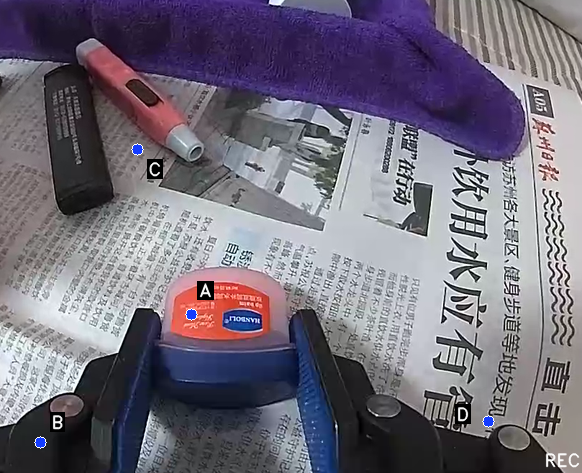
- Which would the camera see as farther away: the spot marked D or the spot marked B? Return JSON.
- {"answer": "spot marked D"}
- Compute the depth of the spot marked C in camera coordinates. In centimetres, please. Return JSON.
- {"answer_cm": 16.1}
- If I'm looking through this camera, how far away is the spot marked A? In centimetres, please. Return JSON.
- {"answer_cm": 10.7}
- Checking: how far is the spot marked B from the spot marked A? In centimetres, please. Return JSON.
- {"answer_cm": 5.3}
